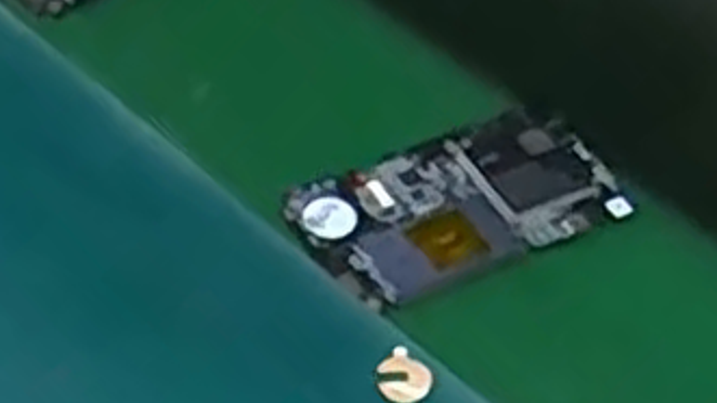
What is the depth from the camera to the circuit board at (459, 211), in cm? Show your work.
Edges: (315, 260), (597, 156)
True size parallel to the image plane ~ 11.5 cm
Size in pixels = sqrt((597 - 315)**2 + (260 - 156)**2) = 301 px
Focal length ~ 1390 px
Distance from the camera = focal length * true size / size in pixels = 1390 * 11.5 / 301 = 53.1 cm
